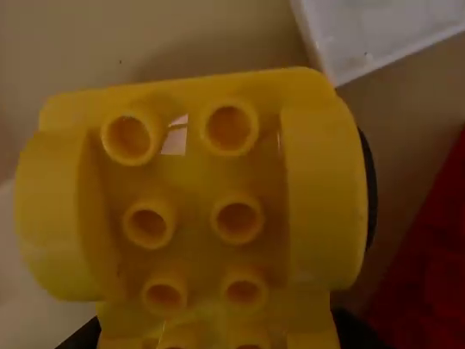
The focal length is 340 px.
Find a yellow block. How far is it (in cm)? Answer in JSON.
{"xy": [191, 184], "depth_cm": 6.0}
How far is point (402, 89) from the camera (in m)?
0.072
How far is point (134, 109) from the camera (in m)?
0.055
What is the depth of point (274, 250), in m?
0.063
